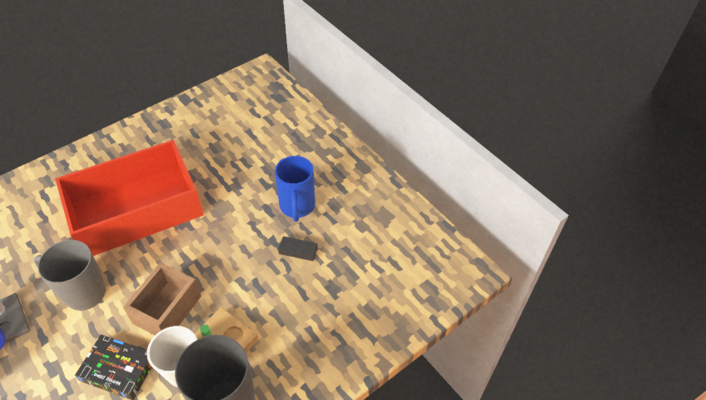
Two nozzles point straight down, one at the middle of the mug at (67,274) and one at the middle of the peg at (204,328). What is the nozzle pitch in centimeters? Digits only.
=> 24
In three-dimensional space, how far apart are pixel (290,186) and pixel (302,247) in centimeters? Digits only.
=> 11
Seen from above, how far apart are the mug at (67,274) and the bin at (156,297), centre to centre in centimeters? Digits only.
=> 14
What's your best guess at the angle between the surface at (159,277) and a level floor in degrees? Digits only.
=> 89
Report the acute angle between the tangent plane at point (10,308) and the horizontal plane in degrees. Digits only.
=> 0
